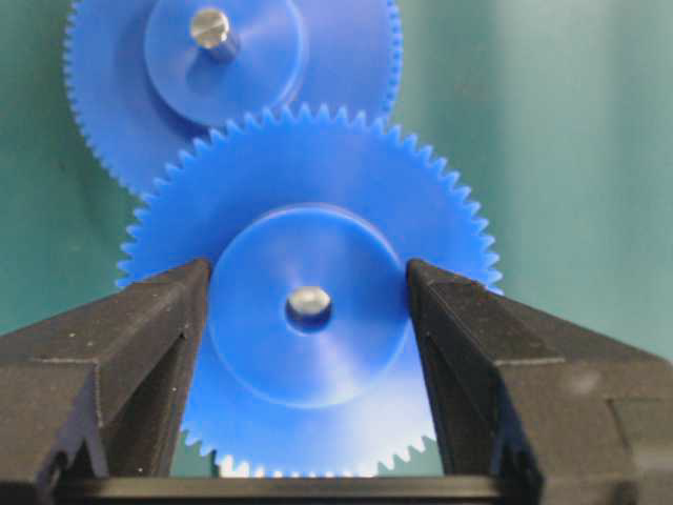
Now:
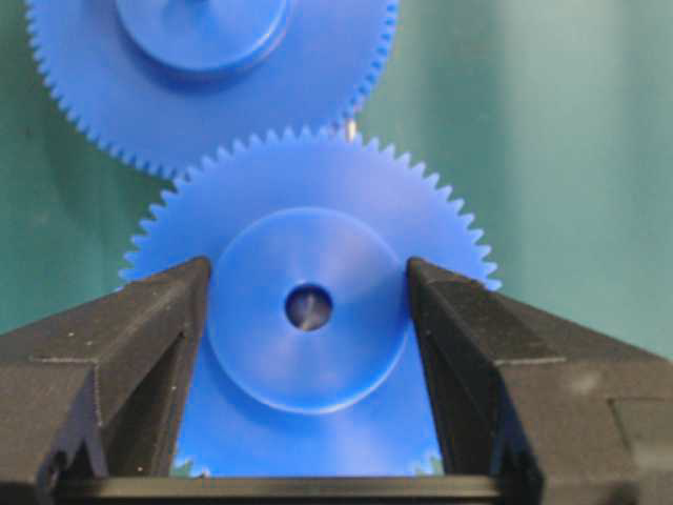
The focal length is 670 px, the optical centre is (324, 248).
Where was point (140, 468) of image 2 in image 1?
on the gripper
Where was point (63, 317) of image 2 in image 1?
on the gripper
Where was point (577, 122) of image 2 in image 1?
[550, 285]
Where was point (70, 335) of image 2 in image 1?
on the gripper
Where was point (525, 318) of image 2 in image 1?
on the gripper
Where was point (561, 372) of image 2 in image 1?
on the gripper
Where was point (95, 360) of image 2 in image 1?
on the gripper
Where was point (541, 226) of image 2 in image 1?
hidden
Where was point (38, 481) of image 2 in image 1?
on the gripper
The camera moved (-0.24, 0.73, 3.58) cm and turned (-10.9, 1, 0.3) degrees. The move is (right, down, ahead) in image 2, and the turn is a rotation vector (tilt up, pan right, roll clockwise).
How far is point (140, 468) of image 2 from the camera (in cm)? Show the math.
In image 1: it moves with the camera, so can't triangulate
Depth ≈ 12.6 cm
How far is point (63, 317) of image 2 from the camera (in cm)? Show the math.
In image 1: it moves with the camera, so can't triangulate
Depth ≈ 12.0 cm
